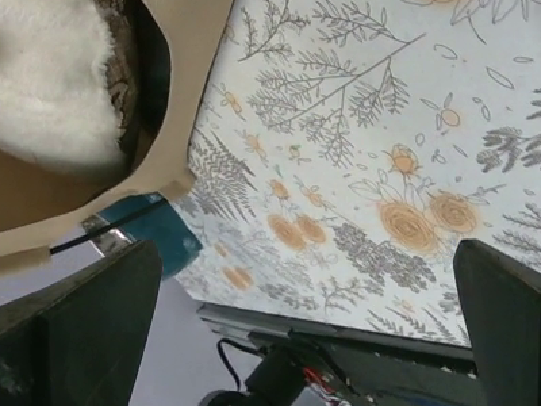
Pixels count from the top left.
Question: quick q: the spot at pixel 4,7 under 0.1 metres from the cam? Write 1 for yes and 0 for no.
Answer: 0

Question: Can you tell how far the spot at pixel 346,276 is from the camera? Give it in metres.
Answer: 0.420 metres.

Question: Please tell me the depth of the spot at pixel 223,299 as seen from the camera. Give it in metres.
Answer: 0.741 metres.

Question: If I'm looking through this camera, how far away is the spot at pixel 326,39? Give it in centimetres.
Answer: 25.6 centimetres.

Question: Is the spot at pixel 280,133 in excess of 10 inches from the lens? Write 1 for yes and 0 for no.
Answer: 1

